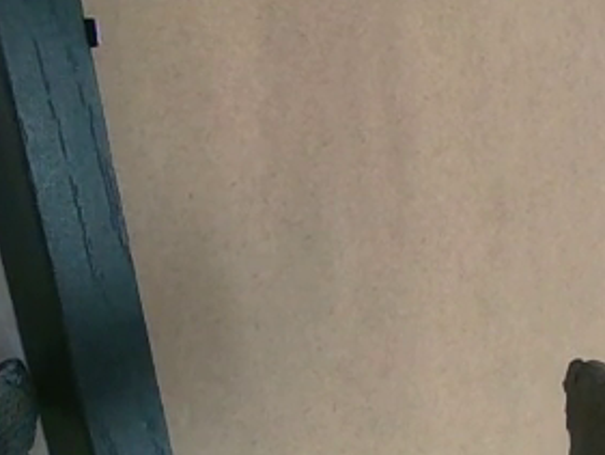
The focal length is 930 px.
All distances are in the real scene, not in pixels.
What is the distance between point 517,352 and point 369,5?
0.352ft

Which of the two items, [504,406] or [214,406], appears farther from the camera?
[504,406]

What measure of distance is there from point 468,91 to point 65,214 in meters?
0.12

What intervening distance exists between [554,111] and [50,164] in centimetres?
15.9

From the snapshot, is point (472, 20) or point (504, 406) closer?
point (472, 20)

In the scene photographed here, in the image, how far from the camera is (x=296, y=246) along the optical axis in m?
0.19

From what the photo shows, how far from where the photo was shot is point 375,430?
214 mm

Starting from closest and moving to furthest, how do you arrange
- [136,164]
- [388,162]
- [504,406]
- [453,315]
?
[136,164]
[388,162]
[453,315]
[504,406]

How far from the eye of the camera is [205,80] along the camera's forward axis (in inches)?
6.71

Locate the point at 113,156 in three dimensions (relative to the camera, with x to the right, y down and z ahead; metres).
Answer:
(-0.031, -0.012, 0.153)

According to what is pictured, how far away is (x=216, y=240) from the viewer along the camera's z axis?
6.88 inches

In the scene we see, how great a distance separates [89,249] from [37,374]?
2.3 centimetres

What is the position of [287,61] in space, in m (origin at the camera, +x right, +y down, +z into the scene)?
(-0.003, -0.032, 0.184)

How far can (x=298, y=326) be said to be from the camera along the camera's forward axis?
0.632 ft

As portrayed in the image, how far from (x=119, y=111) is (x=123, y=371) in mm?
44

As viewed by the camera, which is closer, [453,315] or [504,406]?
[453,315]

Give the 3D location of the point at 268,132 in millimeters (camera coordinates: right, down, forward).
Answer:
(-7, -18, 183)

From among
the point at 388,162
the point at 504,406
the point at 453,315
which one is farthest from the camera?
the point at 504,406

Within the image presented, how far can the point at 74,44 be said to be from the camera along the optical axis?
0.15 metres

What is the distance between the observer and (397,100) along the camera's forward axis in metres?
0.21

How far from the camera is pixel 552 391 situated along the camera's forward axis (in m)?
0.27

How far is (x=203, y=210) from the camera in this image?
17.2cm
